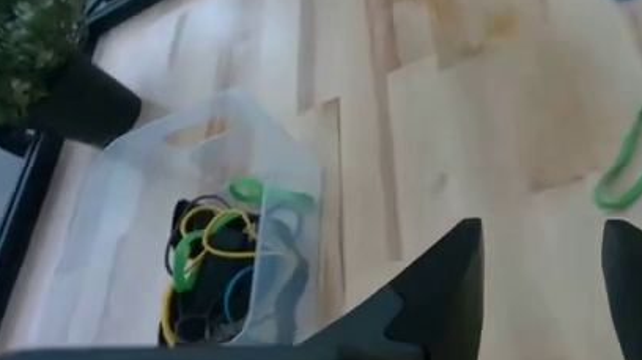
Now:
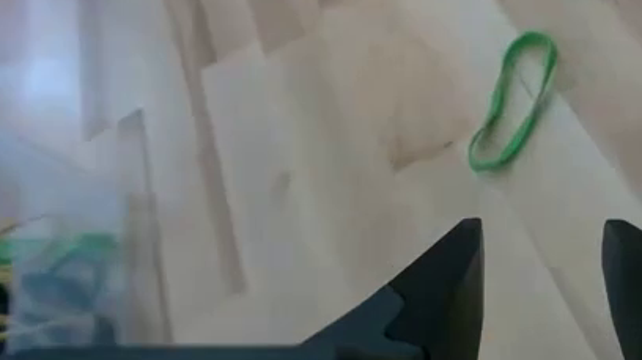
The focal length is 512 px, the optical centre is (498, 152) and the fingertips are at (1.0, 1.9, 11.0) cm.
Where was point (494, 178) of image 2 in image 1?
[612, 216]
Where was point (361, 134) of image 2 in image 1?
[507, 155]
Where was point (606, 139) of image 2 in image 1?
out of view
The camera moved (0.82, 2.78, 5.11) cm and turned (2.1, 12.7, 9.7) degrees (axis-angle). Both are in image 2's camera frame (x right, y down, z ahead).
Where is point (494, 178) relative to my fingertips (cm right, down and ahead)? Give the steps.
Match in image 1: (612, 216)
Lens distortion: small
Without the rotation = (612, 216) rotated by (-2.1, -12.7, -9.7) degrees = (508, 223)
Shift in y = 223 - 178 = 45 px
Pixels from centre = 223 - 152 = 71 px
Depth = (focal length · move down - pixels from centre · move ahead) / shift = (512 · 2.78 - 71 · 5.11) / 45 = (1423.36 - 362.81) / 45 = 1060.55 / 45 = 23.6 cm
Right of the camera = (x - centre x) · depth / focal length = (494 - 498) · 23.6 / 512 = -0.2 cm
Down from the camera = (y - centre y) · depth / focal length = (178 - 152) · 23.6 / 512 = 1.2 cm
Offset = (right, down, depth) - fingertips = (-0.2, 1.2, 23.6) - (1.0, 1.9, 11.0) = (-1.2, -0.7, 12.6) cm
If I closed now, would that point be between the fingertips? no
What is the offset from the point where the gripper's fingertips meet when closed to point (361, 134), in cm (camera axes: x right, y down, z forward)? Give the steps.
Match in image 1: (507, 155)
Lens distortion: small
Without the rotation = (507, 155) rotated by (-2.1, -12.7, -9.7) degrees = (395, 182)
Shift in y = 182 - 134 = 48 px
Pixels from centre = 182 - 152 = 30 px
Depth = (focal length · move down - pixels from centre · move ahead) / shift = (512 · 2.78 - 30 · 5.11) / 48 = (1423.36 - 153.3) / 48 = 1270.06 / 48 = 26.5 cm
Right of the camera = (x - centre x) · depth / focal length = (361 - 498) · 26.5 / 512 = -7.1 cm
Down from the camera = (y - centre y) · depth / focal length = (134 - 152) · 26.5 / 512 = -0.9 cm
Offset = (right, down, depth) - fingertips = (-7.1, -0.9, 26.5) - (1.0, 1.9, 11.0) = (-8.1, -2.8, 15.5) cm
If I closed now, would that point be between the fingertips? no
